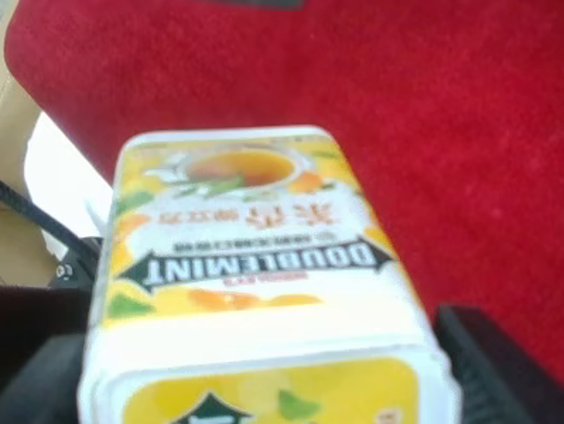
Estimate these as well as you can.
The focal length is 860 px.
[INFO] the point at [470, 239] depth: 41 cm
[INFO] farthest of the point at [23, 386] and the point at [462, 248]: The point at [462, 248]
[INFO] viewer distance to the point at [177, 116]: 55 cm
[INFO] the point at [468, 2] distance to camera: 42 cm
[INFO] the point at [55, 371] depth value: 11 cm
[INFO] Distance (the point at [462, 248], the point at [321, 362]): 33 cm
